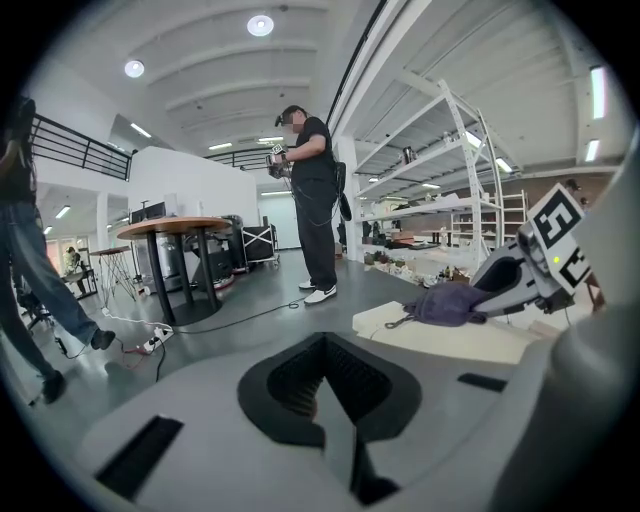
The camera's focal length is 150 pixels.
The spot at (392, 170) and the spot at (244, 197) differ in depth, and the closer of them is the spot at (392, 170).
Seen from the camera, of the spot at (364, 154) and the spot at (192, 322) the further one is the spot at (364, 154).
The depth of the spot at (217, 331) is 0.82 m.
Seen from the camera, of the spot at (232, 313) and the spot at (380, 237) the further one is the spot at (380, 237).
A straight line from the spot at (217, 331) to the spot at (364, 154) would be 4.05 m long.
